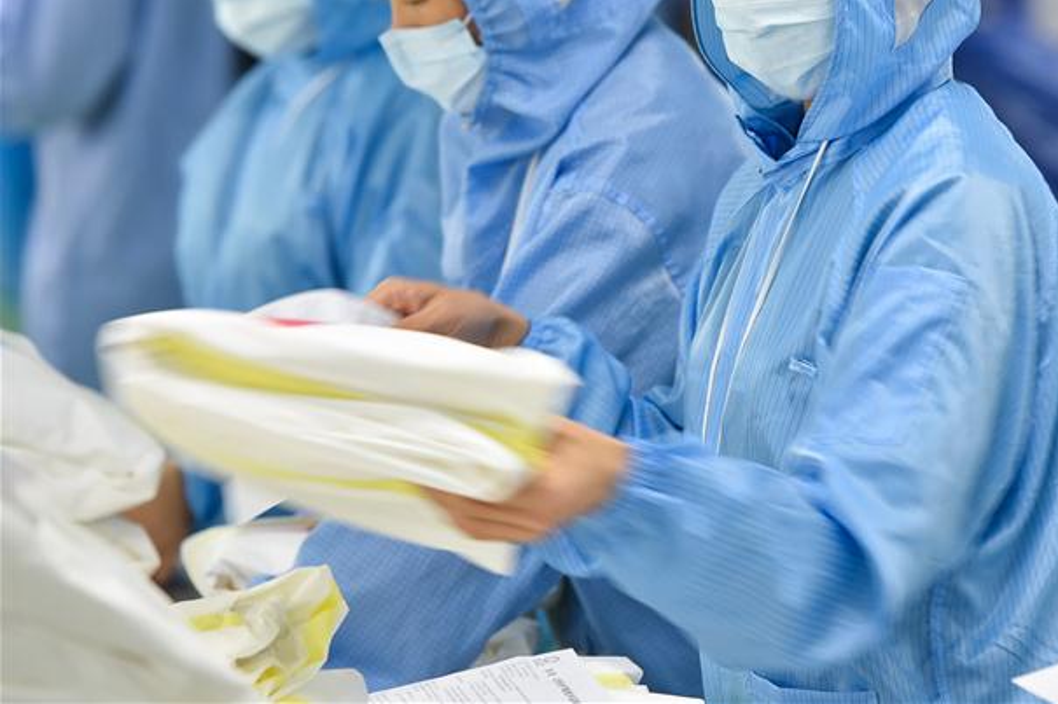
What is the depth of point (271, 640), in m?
3.044
